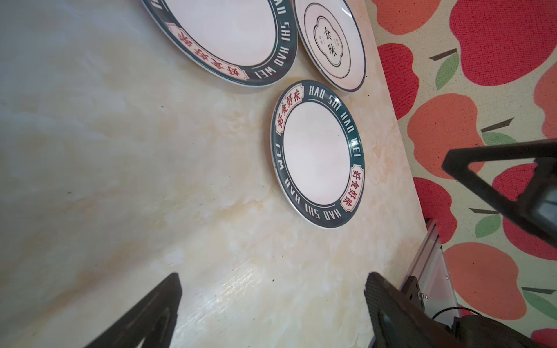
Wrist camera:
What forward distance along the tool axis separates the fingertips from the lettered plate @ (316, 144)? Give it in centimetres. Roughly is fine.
19 cm in the pointing direction.
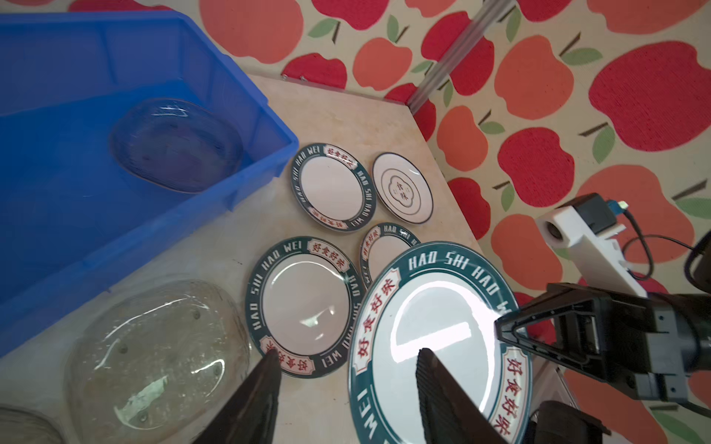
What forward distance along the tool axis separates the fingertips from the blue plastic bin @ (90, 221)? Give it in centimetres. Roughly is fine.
18 cm in the pointing direction.
